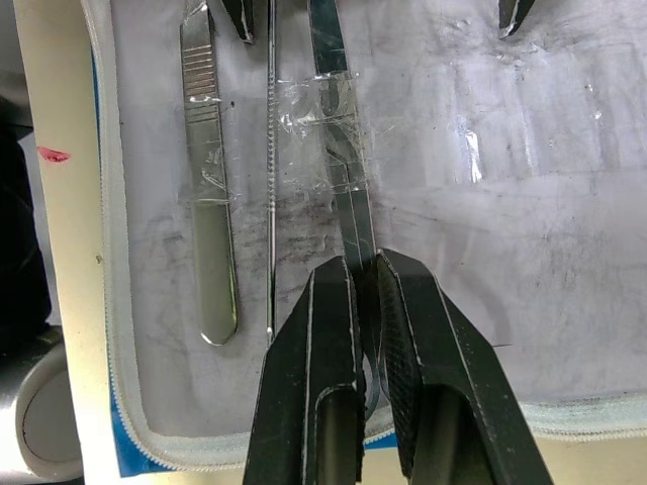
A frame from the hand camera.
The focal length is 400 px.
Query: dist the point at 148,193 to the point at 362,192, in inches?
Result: around 2.5 in
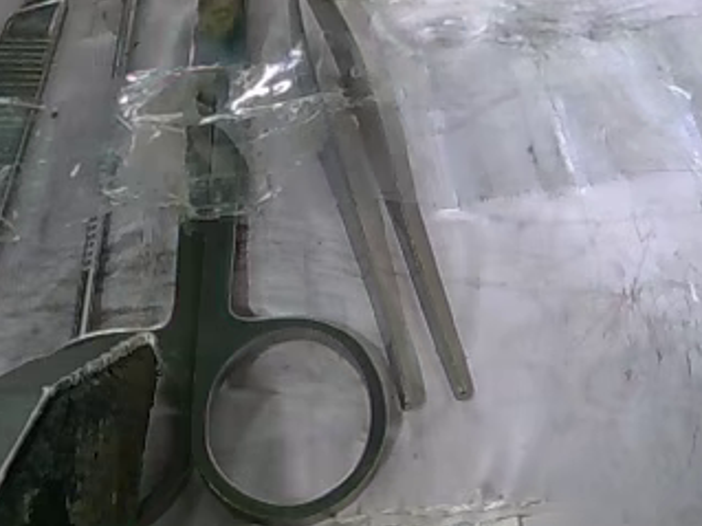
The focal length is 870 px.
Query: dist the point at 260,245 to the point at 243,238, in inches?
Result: around 0.1 in
